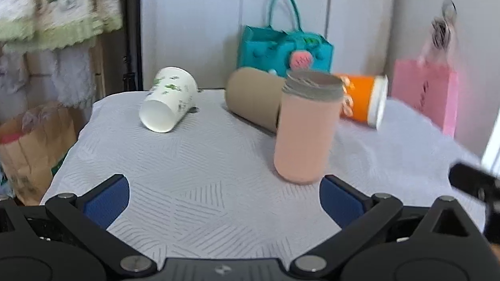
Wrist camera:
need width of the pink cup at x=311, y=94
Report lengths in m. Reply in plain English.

The pink cup at x=311, y=94 has a width of 0.058 m.

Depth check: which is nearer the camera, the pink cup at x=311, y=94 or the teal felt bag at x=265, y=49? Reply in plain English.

Of the teal felt bag at x=265, y=49 and the pink cup at x=311, y=94, the one nearer the lens is the pink cup.

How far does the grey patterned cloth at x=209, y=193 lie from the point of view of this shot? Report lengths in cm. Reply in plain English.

The camera sees the grey patterned cloth at x=209, y=193 at a depth of 28.8 cm.

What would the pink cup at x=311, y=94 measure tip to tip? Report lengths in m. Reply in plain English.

The estimated length of the pink cup at x=311, y=94 is 0.119 m.

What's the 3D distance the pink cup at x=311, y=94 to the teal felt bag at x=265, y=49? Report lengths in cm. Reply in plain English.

distance from the pink cup at x=311, y=94 to the teal felt bag at x=265, y=49 is roughly 62.9 cm

